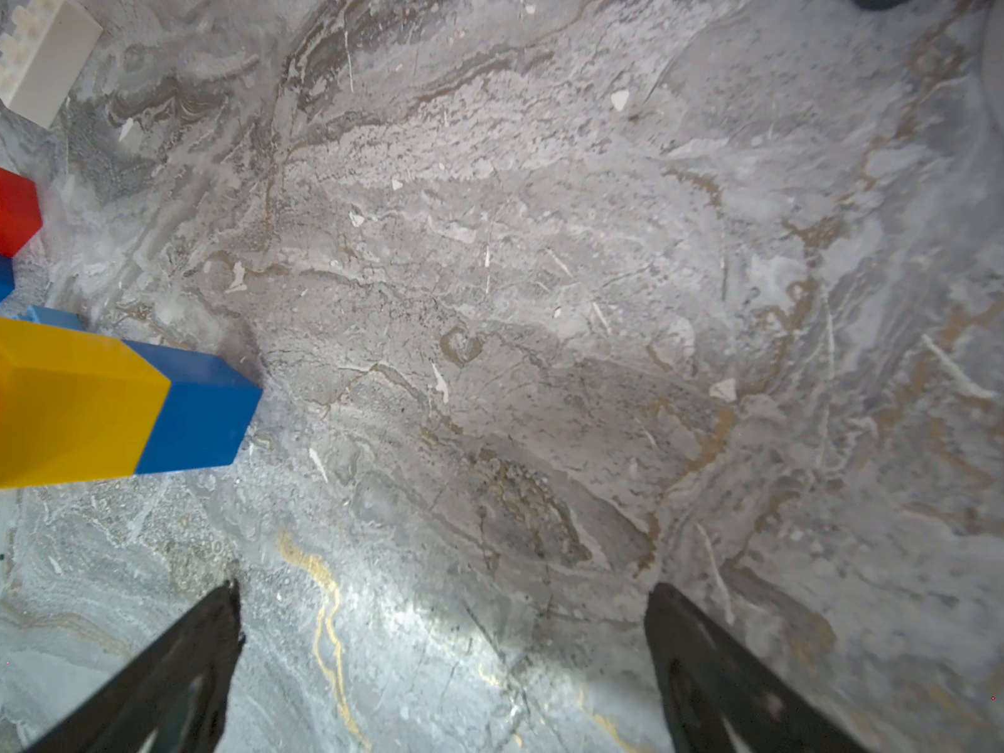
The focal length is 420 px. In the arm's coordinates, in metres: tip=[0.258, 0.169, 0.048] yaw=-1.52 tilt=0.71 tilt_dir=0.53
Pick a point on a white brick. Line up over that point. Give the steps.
White brick: pixel (41, 58)
Spot straight below the gripper: (494, 565)
Gap right in the image: about -0.243 m
Gap up in the image: about 0.228 m
Image right, in the arm's axes = (cos(yaw), sin(yaw)) = (cos(-1.52), sin(-1.52)) = (0.051, -0.999)
Image up, in the arm's axes = (-sin(yaw), cos(yaw)) = (0.999, 0.051)
Move = gap right * image right + gap up * image up = -0.243 * (0.051, -0.999) + 0.228 * (0.999, 0.051) = (0.215, 0.254) m
New position = tip + move = (0.258, 0.169) + (0.215, 0.254) = (0.473, 0.423) m
Length of the move = sqrt(0.215^2 + 0.254^2) = 0.333 m
Lined up before the move (within 0.02 m)? 0.333 >= 0.02, so no
